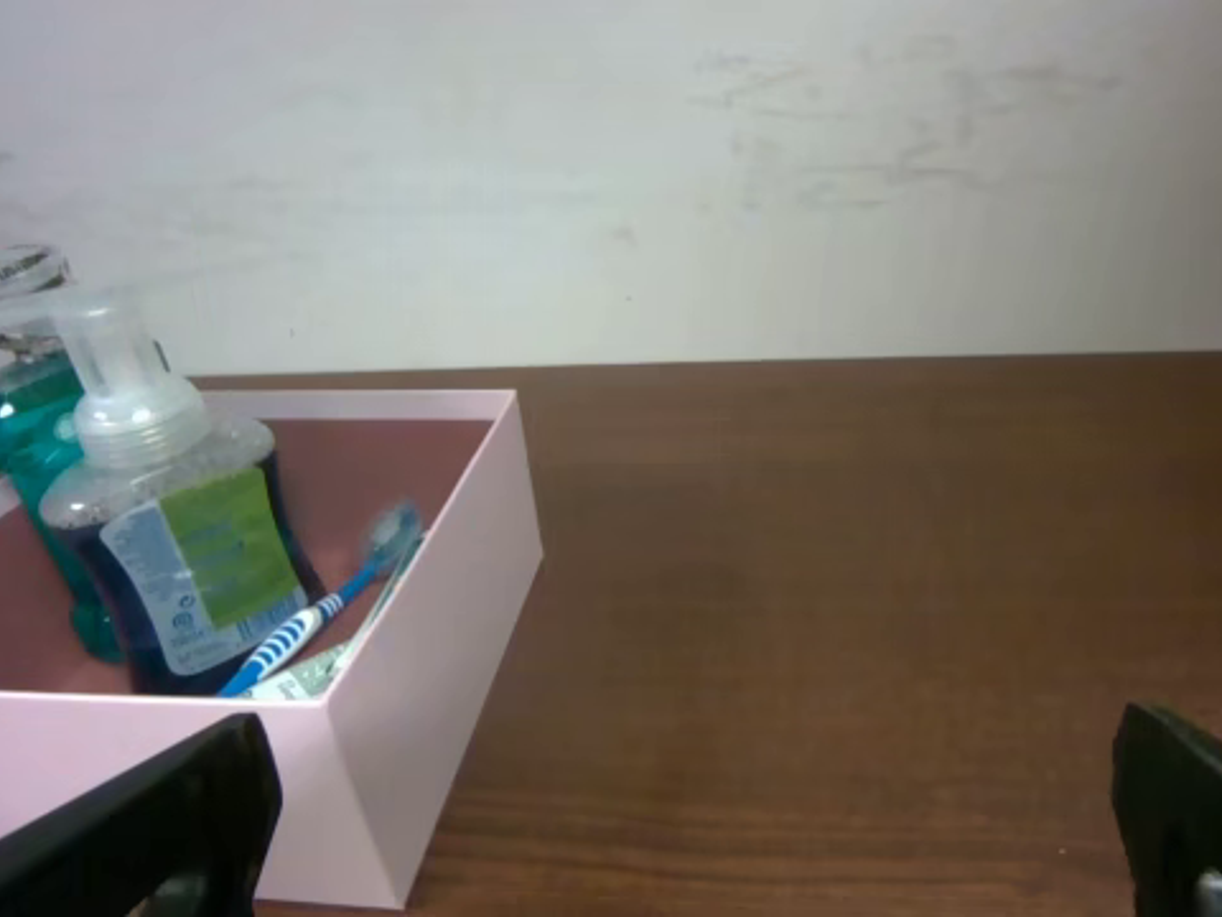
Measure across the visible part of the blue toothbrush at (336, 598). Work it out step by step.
True span ≈ 10.8 cm
Edges: (256, 685), (417, 511)
Span in the image = √((417 − 256)² + (685 − 511)²) = 237 px
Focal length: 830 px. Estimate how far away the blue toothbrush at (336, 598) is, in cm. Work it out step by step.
Depth = focal length × true span ÷ span in the image = 830 × 10.8 ÷ 237 = 37.8 cm
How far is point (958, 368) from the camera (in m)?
0.590
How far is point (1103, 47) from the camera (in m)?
0.498
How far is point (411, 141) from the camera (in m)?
0.562
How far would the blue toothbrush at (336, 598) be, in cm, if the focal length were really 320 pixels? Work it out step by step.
Depth = focal length × true span ÷ span in the image = 320 × 10.8 ÷ 237 = 14.6 cm
